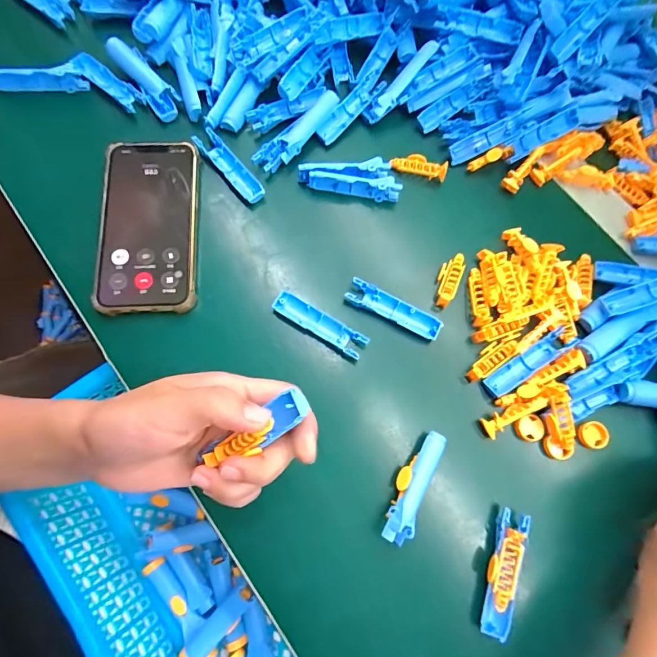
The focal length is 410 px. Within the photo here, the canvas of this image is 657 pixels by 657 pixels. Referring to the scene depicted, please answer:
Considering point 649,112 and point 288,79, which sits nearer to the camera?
point 288,79

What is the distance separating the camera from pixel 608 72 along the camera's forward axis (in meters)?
0.386

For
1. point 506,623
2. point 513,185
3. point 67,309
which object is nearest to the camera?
point 506,623

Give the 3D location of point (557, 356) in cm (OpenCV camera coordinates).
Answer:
(17.4, 2.1, 30.9)

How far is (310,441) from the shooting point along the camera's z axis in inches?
7.82

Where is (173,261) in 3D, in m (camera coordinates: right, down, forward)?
(-0.121, -0.052, 0.318)

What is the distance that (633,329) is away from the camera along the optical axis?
312 mm

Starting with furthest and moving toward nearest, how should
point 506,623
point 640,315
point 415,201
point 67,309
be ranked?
point 67,309 → point 415,201 → point 640,315 → point 506,623

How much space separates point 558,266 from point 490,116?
0.501ft

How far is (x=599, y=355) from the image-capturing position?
1.002 ft

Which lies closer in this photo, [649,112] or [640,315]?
[640,315]

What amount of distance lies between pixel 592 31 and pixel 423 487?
1.362 ft

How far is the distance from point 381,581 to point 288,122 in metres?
0.379

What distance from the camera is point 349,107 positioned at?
366 mm

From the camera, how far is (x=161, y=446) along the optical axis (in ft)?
0.654

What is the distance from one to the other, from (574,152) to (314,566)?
40.3 centimetres

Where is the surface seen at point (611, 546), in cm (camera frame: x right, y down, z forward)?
(20.7, 15.9, 29.7)

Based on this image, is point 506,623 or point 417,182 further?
point 417,182

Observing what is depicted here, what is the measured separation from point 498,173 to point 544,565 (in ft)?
1.066

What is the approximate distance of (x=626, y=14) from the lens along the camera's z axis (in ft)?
1.205

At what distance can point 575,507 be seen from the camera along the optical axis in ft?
1.053

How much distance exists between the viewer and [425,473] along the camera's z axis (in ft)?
0.919

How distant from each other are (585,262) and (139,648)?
1.533ft
